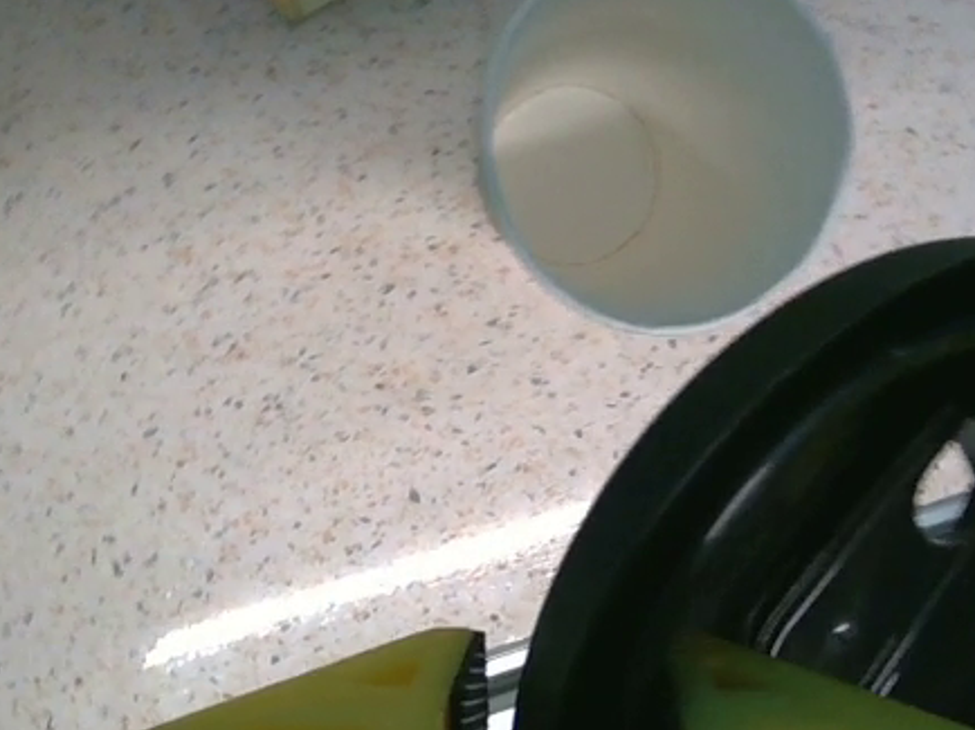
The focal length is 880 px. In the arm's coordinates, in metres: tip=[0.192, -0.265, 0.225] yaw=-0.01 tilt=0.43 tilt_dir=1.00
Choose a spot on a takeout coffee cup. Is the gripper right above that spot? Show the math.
Takeout coffee cup: at (663, 129)
Going straight down, the gripper lands at: (562, 672)
Error right in the picture ~ 0.083 m
Error up in the picture ~ 0.088 m
Picture right, in the arm's axes = (cos(yaw), sin(yaw)) = (cos(-0.01), sin(-0.01)) = (1.000, -0.010)
Picture up, in the arm's axes = (-sin(yaw), cos(yaw)) = (0.010, 1.000)
Move = error right * picture right + error up * picture up = 0.083 * (1.000, -0.010) + 0.088 * (0.010, 1.000) = (0.084, 0.087) m
Target = tip + move = (0.192, -0.265) + (0.084, 0.087) = (0.276, -0.178) m
Distance to move = sqrt(0.084**2 + 0.087**2) = 0.121 m
Lined up (within 0.02 m)? 0.121 >= 0.02, so no
